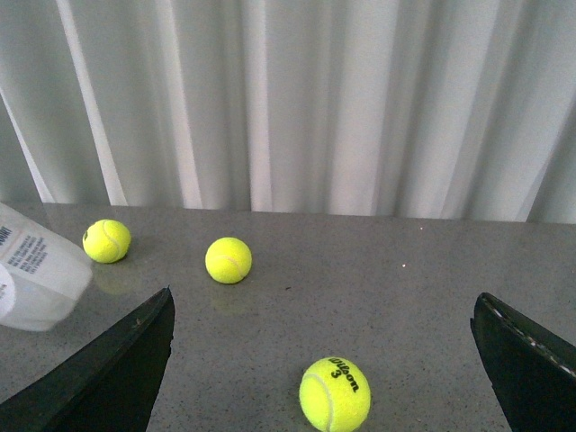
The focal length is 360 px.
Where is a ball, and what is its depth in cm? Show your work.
Location: (333, 394)
Endpoints: (299, 394), (371, 394)
Size in the image = 371 - 299 = 72 px
Actual size ≈ 6.7 cm
Depth = focal length * actual size / size in the image = 360 * 6.7 / 72 = 33.5 cm
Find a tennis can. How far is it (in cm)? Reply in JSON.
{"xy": [37, 278], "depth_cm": 34.0}
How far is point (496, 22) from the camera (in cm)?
54.5
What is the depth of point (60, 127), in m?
0.677
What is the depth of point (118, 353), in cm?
7.3
